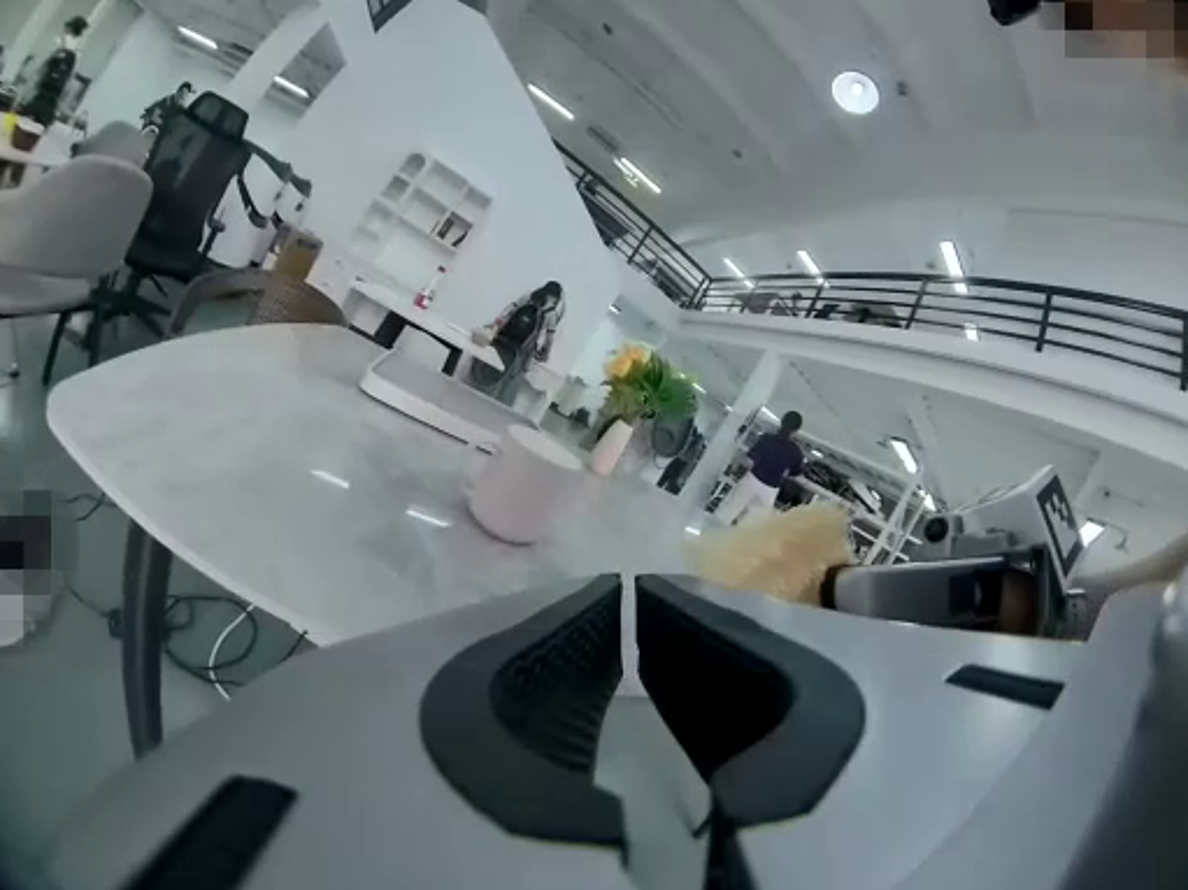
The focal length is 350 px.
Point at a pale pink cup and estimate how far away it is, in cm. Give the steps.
Position in the image: (528, 486)
Edge pixels: (488, 459), (557, 514)
Apparent size = √((557 - 488)² + (514 - 459)²) = 88 px
Physical size ≈ 8.3 cm
Depth = focal length · physical size / apparent size = 350 · 8.3 / 88 = 33.0 cm
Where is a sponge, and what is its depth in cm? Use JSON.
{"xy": [775, 554], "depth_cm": 14.3}
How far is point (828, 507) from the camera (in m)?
0.153
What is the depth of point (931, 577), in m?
0.122
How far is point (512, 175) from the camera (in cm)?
300.6
